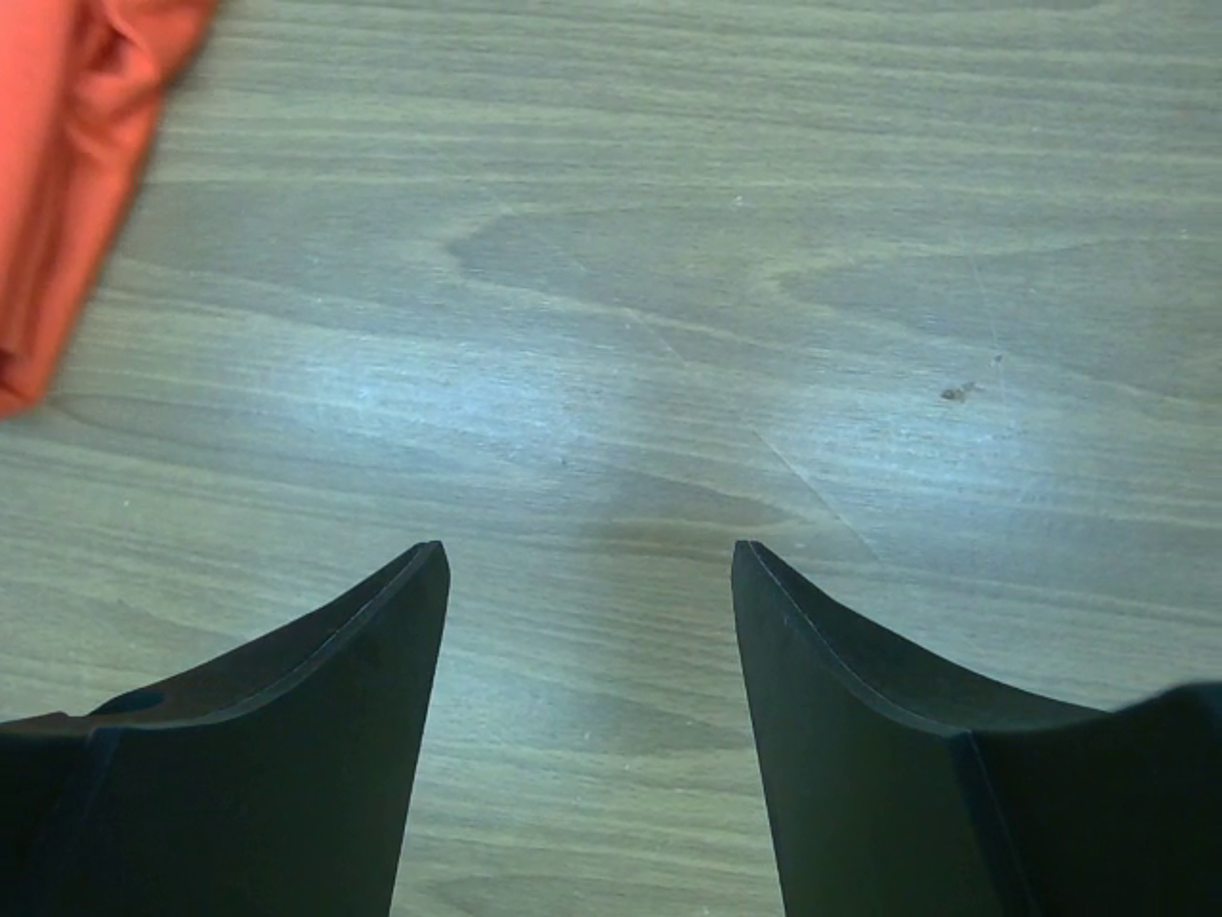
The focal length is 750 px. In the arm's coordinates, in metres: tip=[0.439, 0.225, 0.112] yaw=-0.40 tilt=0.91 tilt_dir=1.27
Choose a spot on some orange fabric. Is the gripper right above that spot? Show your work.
Orange fabric: pixel (86, 65)
Going straight down, the gripper lands at: (635, 532)
Gap right in the image: about -0.184 m
Gap up in the image: about 0.160 m
Image right, in the arm's axes = (cos(yaw), sin(yaw)) = (cos(-0.40), sin(-0.40)) = (0.921, -0.389)
Image up, in the arm's axes = (-sin(yaw), cos(yaw)) = (0.389, 0.921)
Move = gap right * image right + gap up * image up = -0.184 * (0.921, -0.389) + 0.160 * (0.389, 0.921) = (-0.107, 0.219) m
Goal = tip + move = (0.439, 0.225) + (-0.107, 0.219) = (0.332, 0.444) m
Distance to move = sqrt((-0.107)^2 + 0.219^2) = 0.244 m
Lined up (within 0.02 m)? 0.244 >= 0.02, so no
